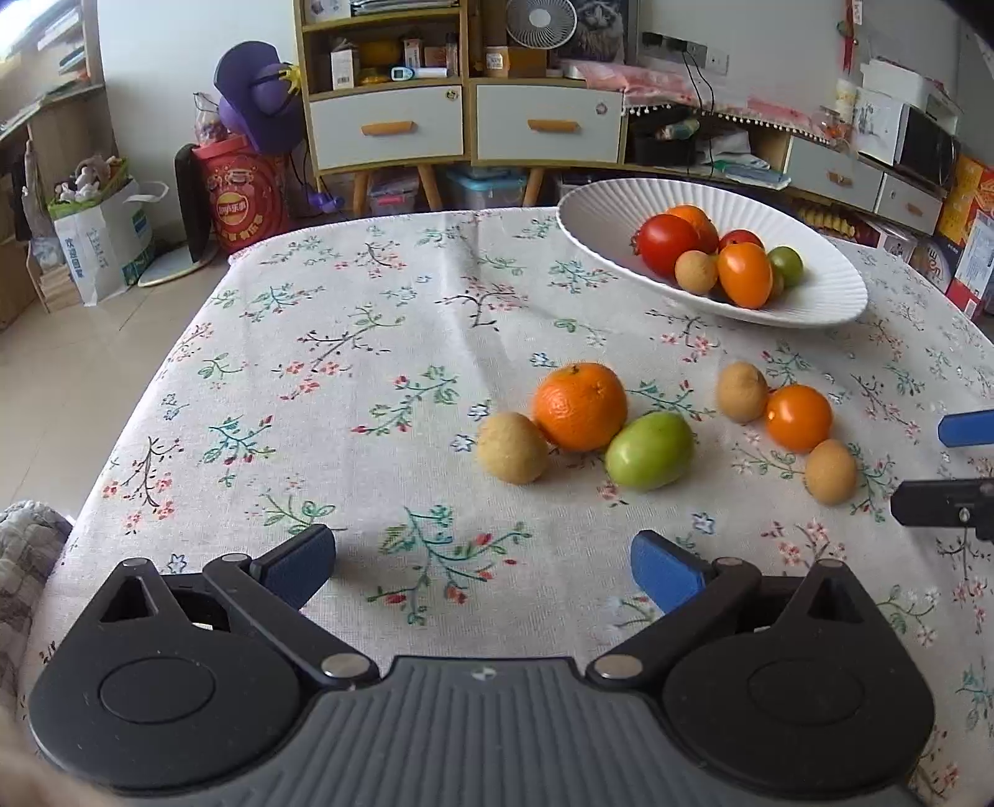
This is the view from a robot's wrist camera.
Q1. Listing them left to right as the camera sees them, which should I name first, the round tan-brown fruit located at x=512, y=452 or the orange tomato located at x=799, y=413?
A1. the round tan-brown fruit

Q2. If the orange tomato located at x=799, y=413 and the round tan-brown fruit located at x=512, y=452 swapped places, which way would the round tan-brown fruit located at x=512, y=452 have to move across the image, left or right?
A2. right

